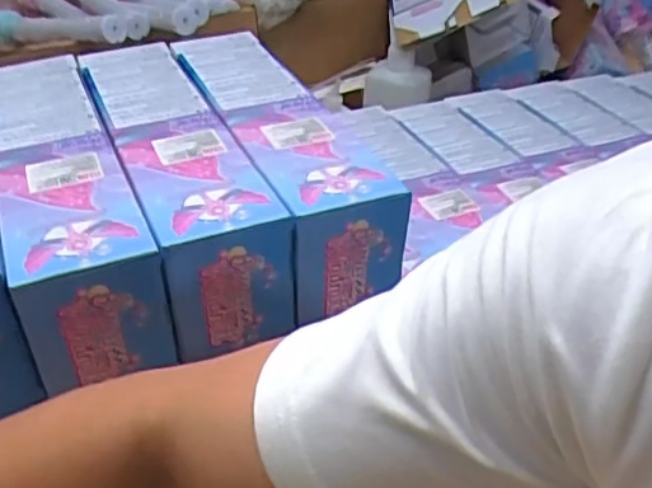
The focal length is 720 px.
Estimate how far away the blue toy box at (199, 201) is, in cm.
58.1
